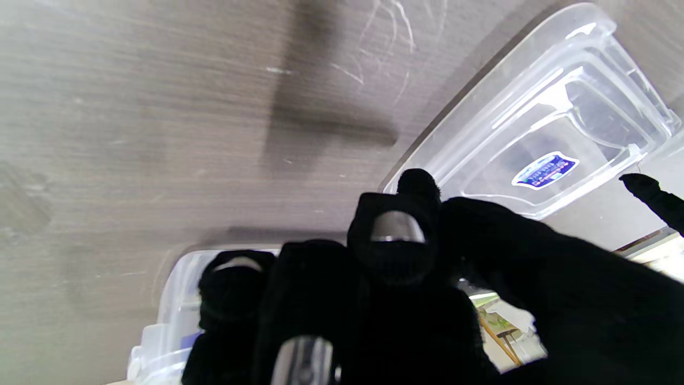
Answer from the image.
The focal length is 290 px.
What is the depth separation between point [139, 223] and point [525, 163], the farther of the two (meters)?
0.048 meters

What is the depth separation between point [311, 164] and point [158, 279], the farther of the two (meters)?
0.054 meters

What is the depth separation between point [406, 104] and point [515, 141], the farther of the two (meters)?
0.039 meters

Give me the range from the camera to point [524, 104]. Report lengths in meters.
0.150 meters

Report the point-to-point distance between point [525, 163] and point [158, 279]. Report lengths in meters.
0.267 meters

